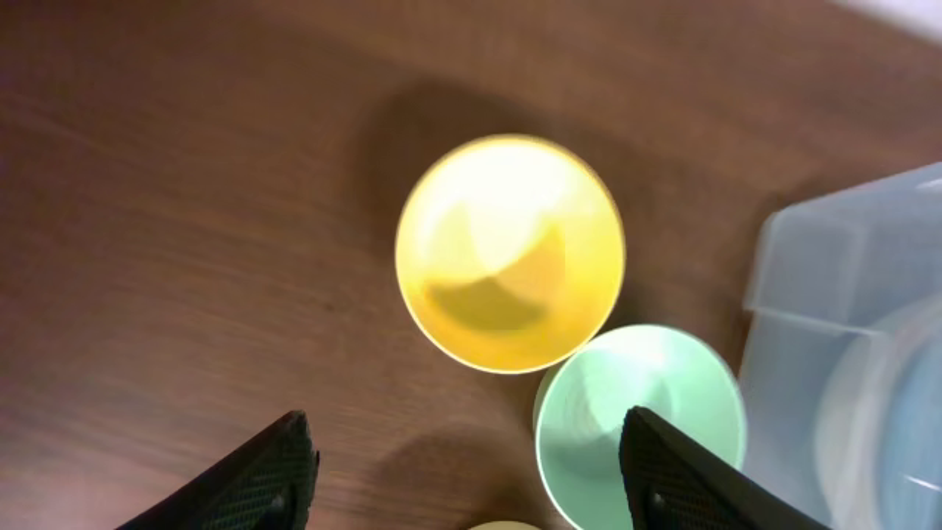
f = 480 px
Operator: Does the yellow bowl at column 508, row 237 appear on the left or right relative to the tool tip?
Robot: I'm going with right.
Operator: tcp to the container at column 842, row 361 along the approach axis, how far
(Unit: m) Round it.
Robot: Estimated 0.17 meters.
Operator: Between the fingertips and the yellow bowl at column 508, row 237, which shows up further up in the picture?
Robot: The yellow bowl at column 508, row 237 is further up in the picture.
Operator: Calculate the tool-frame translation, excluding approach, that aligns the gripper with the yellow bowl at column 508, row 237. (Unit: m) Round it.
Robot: Go 0.02 meters right and 0.04 meters down.
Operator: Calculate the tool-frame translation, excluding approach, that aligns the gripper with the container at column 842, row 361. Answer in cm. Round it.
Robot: Go 24 centimeters right and 11 centimeters down.
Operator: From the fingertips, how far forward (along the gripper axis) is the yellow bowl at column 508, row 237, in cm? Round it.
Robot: Something like 20 centimeters.
